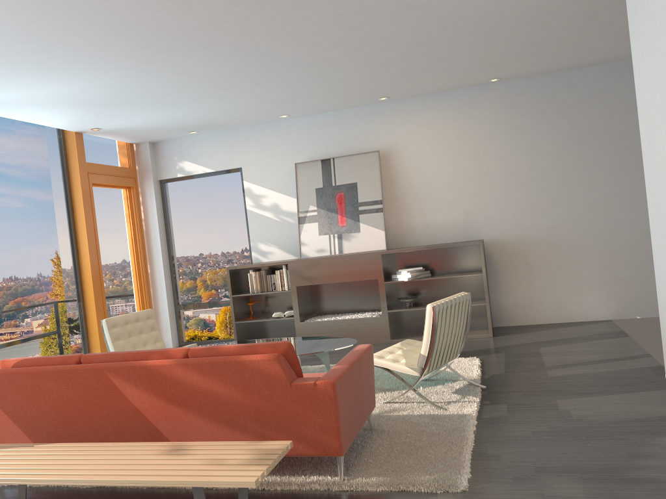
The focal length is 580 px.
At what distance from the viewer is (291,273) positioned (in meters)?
7.57

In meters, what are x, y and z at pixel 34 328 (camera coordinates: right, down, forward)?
(-3.51, 0.99, 6.77)

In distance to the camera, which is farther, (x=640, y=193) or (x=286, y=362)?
(x=640, y=193)

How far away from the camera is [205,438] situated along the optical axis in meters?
3.41

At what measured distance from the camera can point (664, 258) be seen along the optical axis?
3.60 m

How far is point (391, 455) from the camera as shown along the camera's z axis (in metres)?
3.54

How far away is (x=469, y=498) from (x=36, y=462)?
235cm

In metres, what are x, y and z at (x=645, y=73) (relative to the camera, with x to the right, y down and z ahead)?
(1.94, -1.06, 3.57)

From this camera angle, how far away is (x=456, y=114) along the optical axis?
7.56 metres

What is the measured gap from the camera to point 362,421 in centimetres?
368

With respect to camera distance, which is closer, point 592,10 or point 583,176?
point 592,10

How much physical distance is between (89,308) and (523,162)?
5.94 m

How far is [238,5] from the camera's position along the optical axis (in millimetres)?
4160

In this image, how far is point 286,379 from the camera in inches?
125

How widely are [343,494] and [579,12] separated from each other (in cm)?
449

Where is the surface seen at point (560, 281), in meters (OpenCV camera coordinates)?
(2.89, 0.46, 7.30)

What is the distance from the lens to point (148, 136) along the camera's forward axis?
8.32 m

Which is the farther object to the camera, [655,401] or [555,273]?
[555,273]

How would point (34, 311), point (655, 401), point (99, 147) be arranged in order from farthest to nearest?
1. point (99, 147)
2. point (34, 311)
3. point (655, 401)

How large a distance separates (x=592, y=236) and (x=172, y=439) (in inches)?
226

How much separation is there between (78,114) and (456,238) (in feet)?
16.0

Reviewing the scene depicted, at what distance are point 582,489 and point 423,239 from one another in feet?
16.5

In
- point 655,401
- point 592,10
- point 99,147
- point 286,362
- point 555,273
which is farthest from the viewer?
point 99,147
